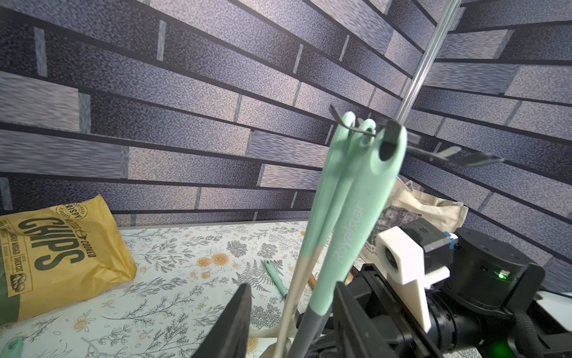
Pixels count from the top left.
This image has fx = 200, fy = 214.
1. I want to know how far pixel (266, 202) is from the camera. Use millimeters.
~734 millimeters
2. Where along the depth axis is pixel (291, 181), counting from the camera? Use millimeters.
~754 millimeters
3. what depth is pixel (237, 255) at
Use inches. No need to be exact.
~21 inches
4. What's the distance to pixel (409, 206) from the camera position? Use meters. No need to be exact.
~0.57 meters
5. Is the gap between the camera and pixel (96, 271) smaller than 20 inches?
yes
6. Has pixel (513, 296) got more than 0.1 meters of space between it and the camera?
yes
